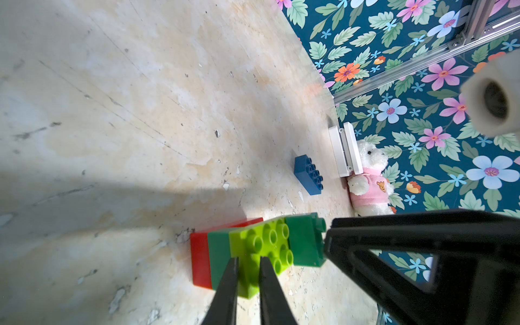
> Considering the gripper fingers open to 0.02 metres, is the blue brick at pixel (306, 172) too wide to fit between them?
yes
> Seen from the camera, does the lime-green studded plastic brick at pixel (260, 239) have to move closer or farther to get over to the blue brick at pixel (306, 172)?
farther
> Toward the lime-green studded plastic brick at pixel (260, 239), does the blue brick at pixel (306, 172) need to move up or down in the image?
down
